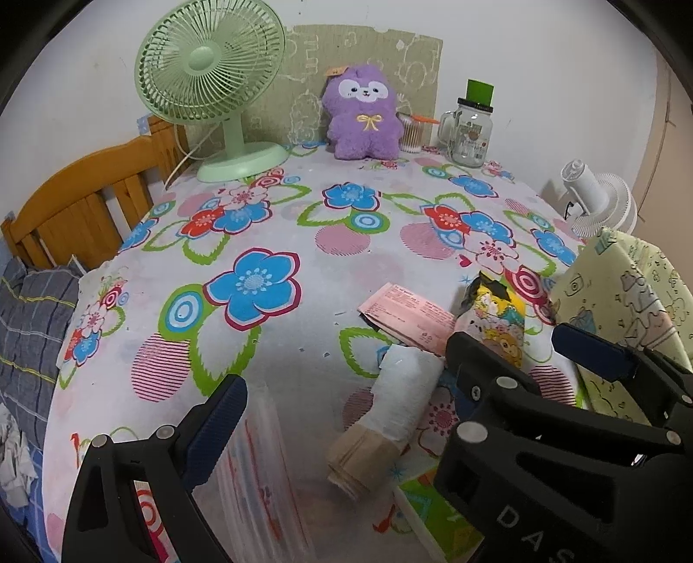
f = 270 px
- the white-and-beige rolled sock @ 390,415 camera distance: 13 centimeters
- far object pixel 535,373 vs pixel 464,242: Pixel 464,242
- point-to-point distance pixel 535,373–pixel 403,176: 33 centimeters
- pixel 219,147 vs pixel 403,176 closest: Pixel 403,176
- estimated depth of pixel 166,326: 18 centimeters
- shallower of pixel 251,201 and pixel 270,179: Pixel 251,201
